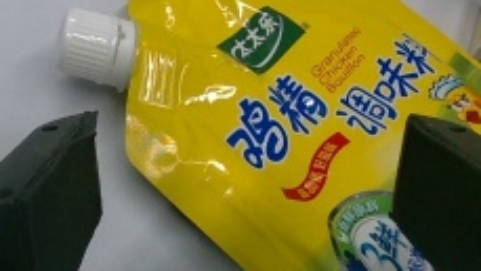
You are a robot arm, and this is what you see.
<question>Is the white screw cap at (x=97, y=36) closest to the right or left edge of the photo?</question>
<answer>Left</answer>
<question>If the picture were mirrored vertically, on which side of the white screw cap at (x=97, y=36) would the yellow pouch show up, left or right?</question>
<answer>Right</answer>
